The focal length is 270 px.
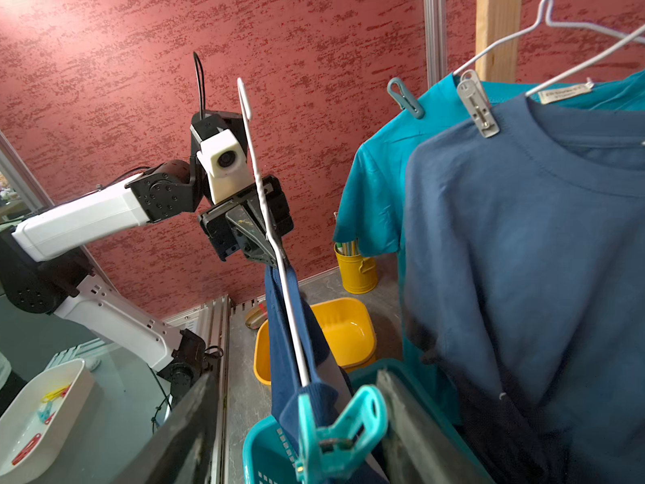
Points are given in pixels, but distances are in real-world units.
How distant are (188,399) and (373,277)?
25.94 inches

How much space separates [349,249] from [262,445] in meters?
0.43

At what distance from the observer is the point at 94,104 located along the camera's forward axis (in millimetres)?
540

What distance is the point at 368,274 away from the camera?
697 mm

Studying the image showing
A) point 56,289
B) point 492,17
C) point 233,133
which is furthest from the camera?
point 56,289

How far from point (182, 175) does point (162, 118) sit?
35.7 centimetres

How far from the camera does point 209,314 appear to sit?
0.79m

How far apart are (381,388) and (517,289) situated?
0.951 ft

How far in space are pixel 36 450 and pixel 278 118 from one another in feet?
2.71

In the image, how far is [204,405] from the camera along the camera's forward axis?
7.5 cm

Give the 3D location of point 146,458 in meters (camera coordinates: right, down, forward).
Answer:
(-0.038, 0.044, 0.056)

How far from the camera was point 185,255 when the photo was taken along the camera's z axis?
74.9 centimetres

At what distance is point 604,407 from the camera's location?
326 millimetres

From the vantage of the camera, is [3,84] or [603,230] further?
[3,84]

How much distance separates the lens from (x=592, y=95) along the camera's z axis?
0.31 meters

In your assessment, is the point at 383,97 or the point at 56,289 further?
the point at 383,97

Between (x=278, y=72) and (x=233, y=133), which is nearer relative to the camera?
(x=233, y=133)

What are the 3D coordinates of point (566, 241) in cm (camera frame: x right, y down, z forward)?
(22.0, 0.0, 27.4)

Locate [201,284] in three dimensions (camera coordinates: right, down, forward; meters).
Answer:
(-0.372, 0.120, 0.801)

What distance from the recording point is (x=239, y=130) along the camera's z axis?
0.868ft

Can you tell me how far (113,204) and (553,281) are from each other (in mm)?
511

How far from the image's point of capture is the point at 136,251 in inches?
27.74

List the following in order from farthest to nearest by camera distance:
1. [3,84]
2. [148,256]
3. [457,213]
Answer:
[148,256], [3,84], [457,213]
